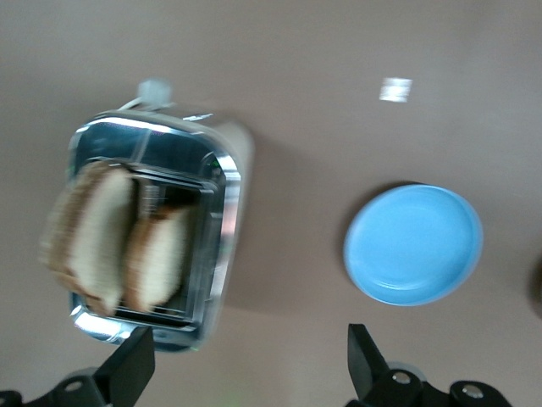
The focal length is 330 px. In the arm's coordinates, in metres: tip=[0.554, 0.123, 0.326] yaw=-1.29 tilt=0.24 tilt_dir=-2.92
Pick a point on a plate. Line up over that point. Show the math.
Plate: pixel (415, 241)
Going straight down, the gripper lands at: (268, 176)
Gap right in the image ≈ 0.222 m
Gap up in the image ≈ -0.106 m
Image right, in the arm's axes = (cos(yaw), sin(yaw)) = (cos(-1.29), sin(-1.29)) = (0.277, -0.961)
Image up, in the arm's axes = (-sin(yaw), cos(yaw)) = (0.961, 0.277)
Move = gap right × image right + gap up × image up = 0.222 × (0.277, -0.961) + (-0.106) × (0.961, 0.277) = (-0.040, -0.243) m
Target = tip + move = (0.554, 0.123) + (-0.040, -0.243) = (0.514, -0.120) m
Length of the move = √((-0.040)² + (-0.243)²) = 0.246 m
Lined up to begin with (within 0.02 m)? 0.246 ≥ 0.02, so no
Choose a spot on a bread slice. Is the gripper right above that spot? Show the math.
Bread slice: pixel (91, 222)
Going straight down, the gripper lands at: (268, 176)
Gap right in the image ≈ -0.129 m
Gap up in the image ≈ 0.024 m (as if seen from straight overhead; perspective puts the point's pixel below the landing spot)
Image right, in the arm's axes = (cos(yaw), sin(yaw)) = (cos(-1.29), sin(-1.29)) = (0.277, -0.961)
Image up, in the arm's axes = (-sin(yaw), cos(yaw)) = (0.961, 0.277)
Move = gap right × image right + gap up × image up = -0.129 × (0.277, -0.961) + 0.024 × (0.961, 0.277) = (-0.013, 0.131) m
Target = tip + move = (0.554, 0.123) + (-0.013, 0.131) = (0.541, 0.254) m
Length of the move = √((-0.013)² + 0.131²) = 0.132 m
Lined up (within 0.02 m)? 0.132 ≥ 0.02, so no
